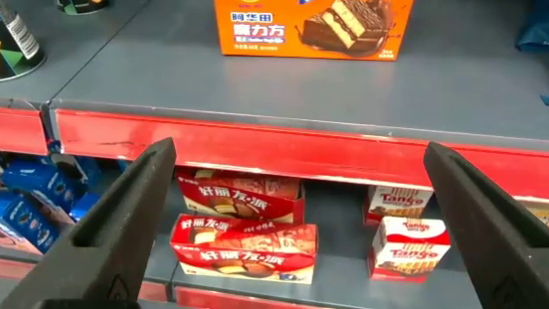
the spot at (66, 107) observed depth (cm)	29.4
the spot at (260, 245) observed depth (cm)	52.2
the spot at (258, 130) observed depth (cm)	26.0
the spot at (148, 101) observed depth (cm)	28.5
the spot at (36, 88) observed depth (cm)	31.0
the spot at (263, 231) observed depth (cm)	53.7
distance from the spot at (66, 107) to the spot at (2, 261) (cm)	55.0
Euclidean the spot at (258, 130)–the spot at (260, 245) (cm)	31.1
